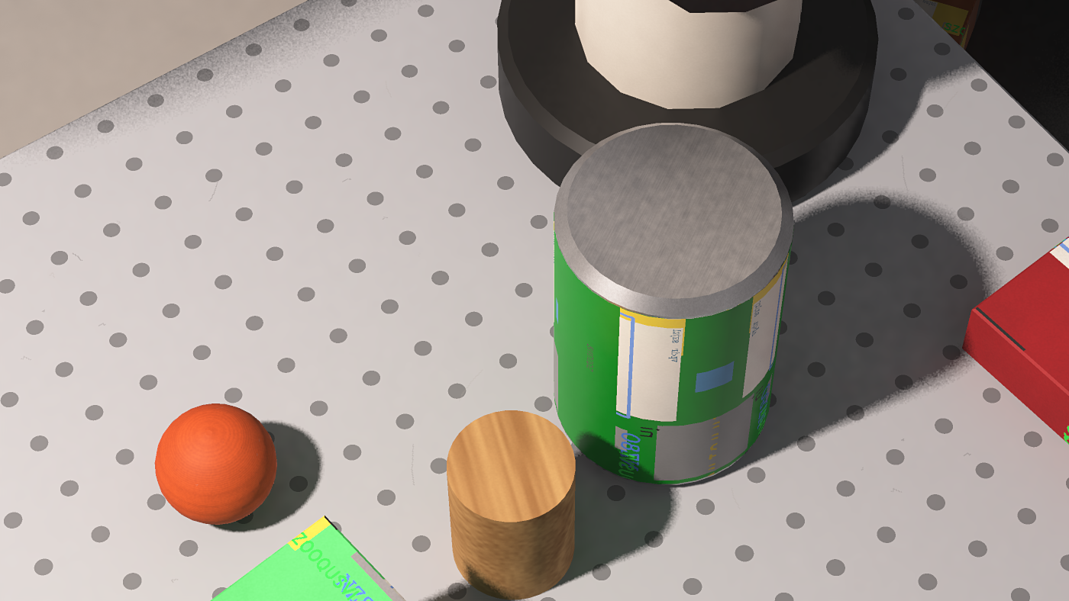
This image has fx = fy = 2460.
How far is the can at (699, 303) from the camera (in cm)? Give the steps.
Physical span ≈ 7.2 cm
Edge pixels: (553, 303), (783, 303)
Span in the image = 783 - 553 = 230 px
Depth = focal length · physical span / span in the image = 2460 · 7.2 / 230 = 77.0 cm
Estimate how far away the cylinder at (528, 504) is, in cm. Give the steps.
Physical span ≈ 3.9 cm
Edge pixels: (449, 504), (574, 504)
Span in the image = 574 - 449 = 125 px
Depth = focal length · physical span / span in the image = 2460 · 3.9 / 125 = 76.8 cm
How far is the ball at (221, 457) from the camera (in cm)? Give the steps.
Physical span ≈ 3.9 cm
Edge pixels: (173, 506), (258, 421)
Span in the image = √((258 - 173)² + (506 - 421)²) = 120 px
Depth = focal length · physical span / span in the image = 2460 · 3.9 / 120 = 80.0 cm
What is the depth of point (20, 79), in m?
1.971
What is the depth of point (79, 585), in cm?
80.8
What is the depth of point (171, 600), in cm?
80.4
